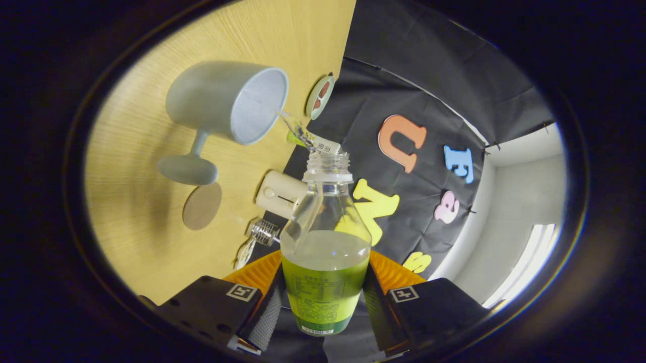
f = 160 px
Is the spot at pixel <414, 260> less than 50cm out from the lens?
No
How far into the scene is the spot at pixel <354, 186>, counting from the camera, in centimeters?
78.4cm
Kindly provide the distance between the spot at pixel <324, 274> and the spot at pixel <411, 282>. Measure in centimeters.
5.7cm
